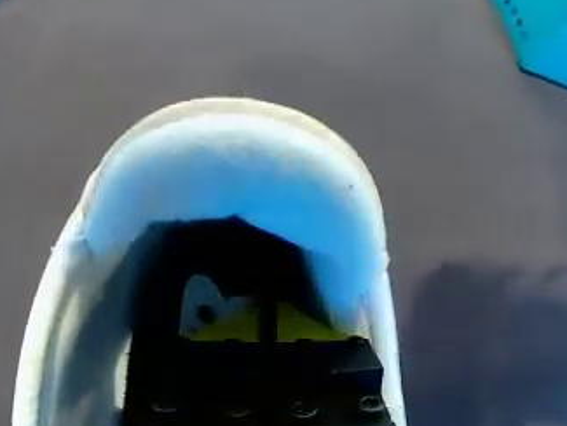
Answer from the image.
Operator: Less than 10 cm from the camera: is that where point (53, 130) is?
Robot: nope
